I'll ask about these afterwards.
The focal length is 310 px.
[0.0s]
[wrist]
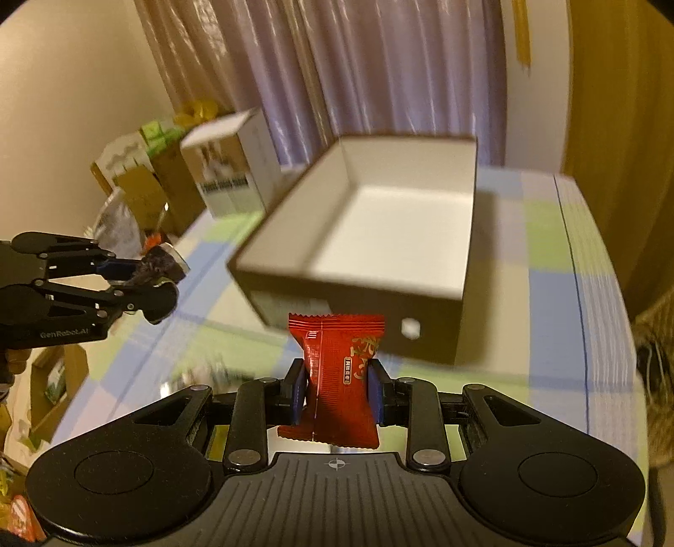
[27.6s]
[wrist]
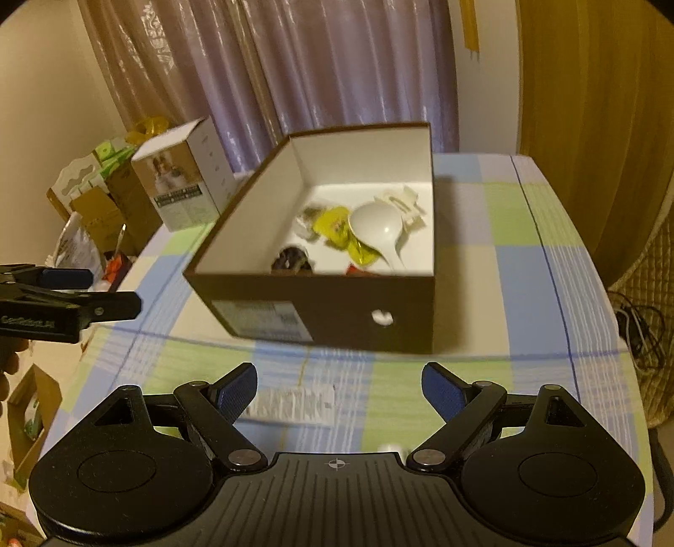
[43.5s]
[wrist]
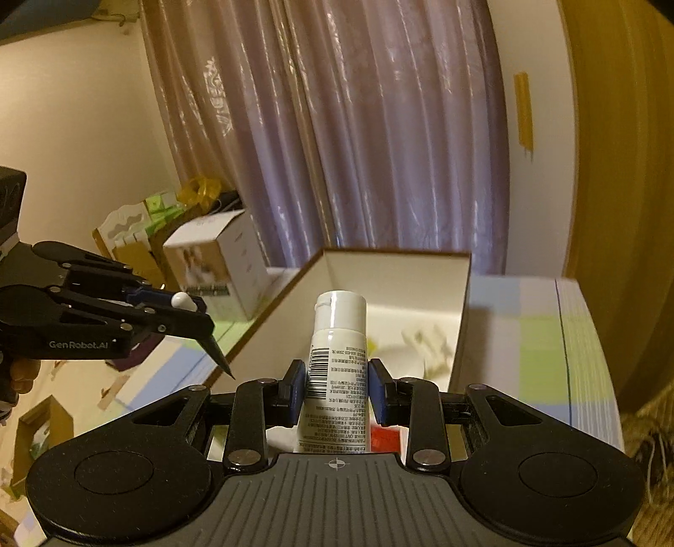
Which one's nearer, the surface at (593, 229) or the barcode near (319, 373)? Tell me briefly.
The barcode near (319, 373) is closest.
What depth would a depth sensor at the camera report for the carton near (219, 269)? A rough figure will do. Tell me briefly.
Roughly 514 mm from the viewpoint.
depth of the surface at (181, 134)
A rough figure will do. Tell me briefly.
About 1567 mm.
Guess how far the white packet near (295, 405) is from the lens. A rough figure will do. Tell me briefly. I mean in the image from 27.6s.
291 mm from the camera.
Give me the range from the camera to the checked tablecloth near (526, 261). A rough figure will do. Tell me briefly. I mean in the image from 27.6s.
Close to 354 mm.
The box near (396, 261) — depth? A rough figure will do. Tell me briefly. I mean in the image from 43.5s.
About 470 mm from the camera.
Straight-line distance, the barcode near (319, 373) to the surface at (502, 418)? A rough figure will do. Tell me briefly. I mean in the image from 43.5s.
Roughly 73 mm in a straight line.
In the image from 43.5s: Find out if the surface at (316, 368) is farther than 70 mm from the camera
yes
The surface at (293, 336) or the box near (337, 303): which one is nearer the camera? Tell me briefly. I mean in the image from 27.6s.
The box near (337, 303) is the nearer one.
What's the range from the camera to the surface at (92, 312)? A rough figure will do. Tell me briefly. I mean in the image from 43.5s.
I'd say 167 mm.
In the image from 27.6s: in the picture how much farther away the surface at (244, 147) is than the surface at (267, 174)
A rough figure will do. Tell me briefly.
About 988 mm further away.
